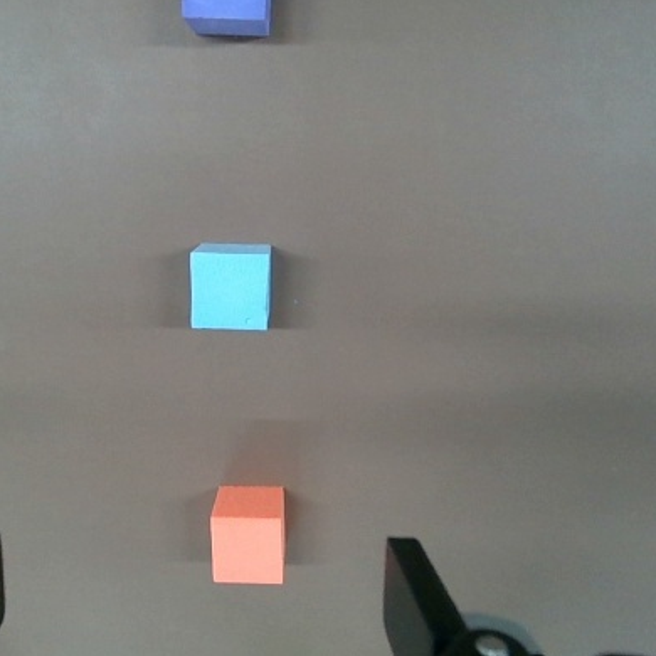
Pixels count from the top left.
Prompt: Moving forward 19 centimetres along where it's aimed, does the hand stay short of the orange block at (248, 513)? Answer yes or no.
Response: Yes

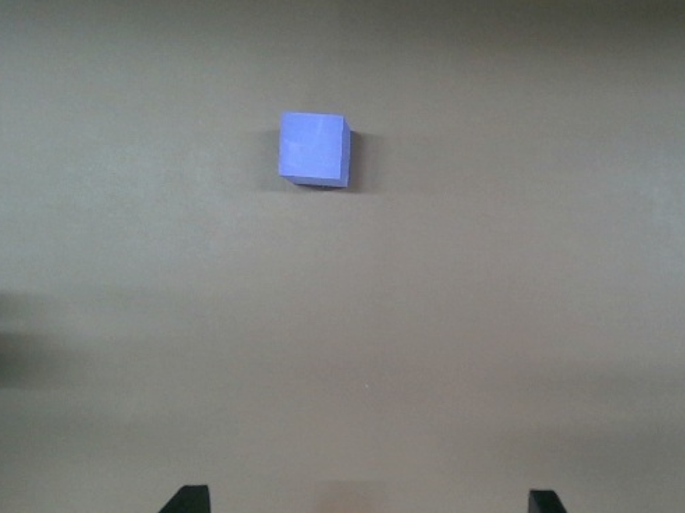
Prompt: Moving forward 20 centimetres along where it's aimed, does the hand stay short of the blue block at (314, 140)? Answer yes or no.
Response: Yes

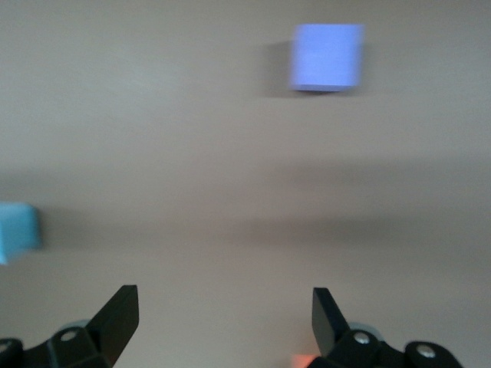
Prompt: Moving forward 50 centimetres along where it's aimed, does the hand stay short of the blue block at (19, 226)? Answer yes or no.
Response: No

